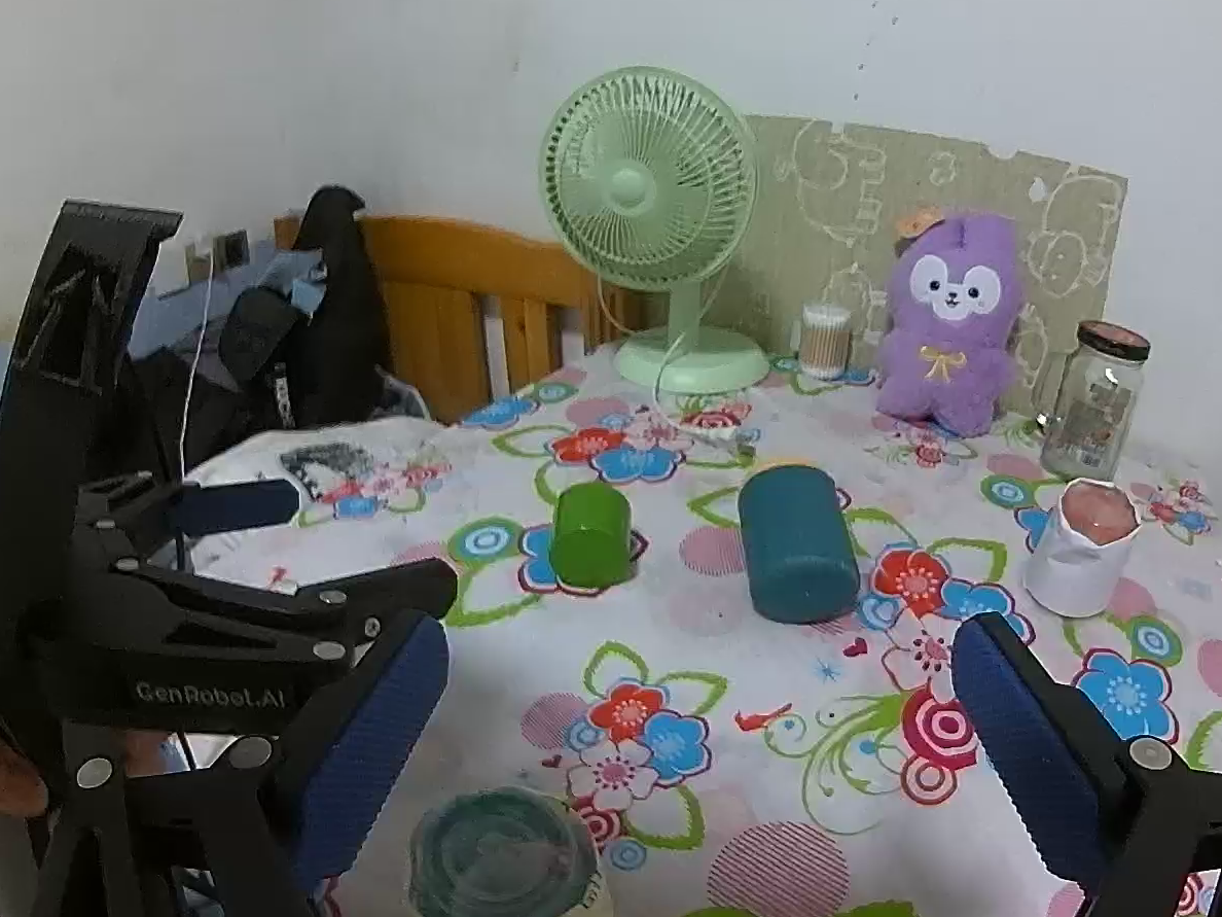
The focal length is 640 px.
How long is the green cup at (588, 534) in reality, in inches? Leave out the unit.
2.6
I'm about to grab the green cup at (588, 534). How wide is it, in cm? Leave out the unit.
4.6
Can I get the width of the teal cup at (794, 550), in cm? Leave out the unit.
6.5
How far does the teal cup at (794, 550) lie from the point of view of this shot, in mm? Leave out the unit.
349
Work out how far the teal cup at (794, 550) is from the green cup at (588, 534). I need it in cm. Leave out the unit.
12.0
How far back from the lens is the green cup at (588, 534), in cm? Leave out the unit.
36.7
